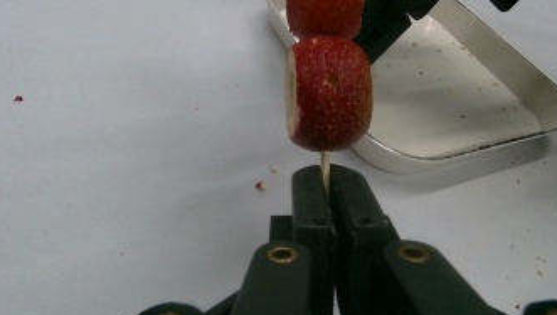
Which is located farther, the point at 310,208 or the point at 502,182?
the point at 502,182

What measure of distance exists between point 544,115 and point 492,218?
9.7cm

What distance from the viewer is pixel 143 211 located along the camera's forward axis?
12.8cm

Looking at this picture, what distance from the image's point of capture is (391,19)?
0.527ft

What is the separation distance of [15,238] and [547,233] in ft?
0.689

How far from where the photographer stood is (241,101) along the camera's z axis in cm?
17.5

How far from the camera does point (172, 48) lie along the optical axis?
0.190 meters

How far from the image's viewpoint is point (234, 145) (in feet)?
0.512

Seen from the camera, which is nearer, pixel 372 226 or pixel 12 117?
pixel 372 226

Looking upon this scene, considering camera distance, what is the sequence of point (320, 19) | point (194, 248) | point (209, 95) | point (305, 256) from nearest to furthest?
point (305, 256) < point (320, 19) < point (194, 248) < point (209, 95)

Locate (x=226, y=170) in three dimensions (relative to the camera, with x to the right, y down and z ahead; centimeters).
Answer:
(-2.1, 0.6, 14.7)

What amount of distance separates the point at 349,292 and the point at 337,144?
0.033m

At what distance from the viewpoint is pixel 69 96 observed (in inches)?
6.08

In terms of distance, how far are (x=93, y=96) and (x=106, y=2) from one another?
0.250 ft

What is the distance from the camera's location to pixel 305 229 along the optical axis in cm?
7.3

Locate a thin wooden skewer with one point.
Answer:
(325, 169)

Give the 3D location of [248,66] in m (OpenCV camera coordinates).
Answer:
(-0.016, -0.047, 0.194)

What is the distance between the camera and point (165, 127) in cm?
15.5
